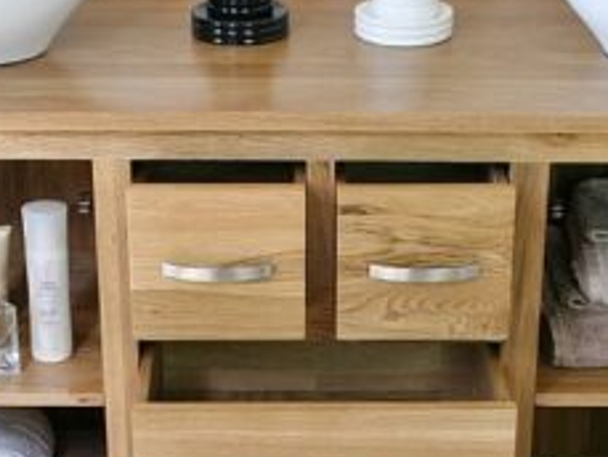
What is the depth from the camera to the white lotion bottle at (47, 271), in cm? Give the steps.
Opposite edges: (44, 199), (51, 363)
True size parallel to the image plane: about 18.5 cm
Apparent size = sqrt((51 - 44)^2 + (363 - 199)^2) = 164 px
Focal length: about 1770 px
Distance = focal length * true size / apparent size = 1770 * 18.5 / 164 = 199.7 cm
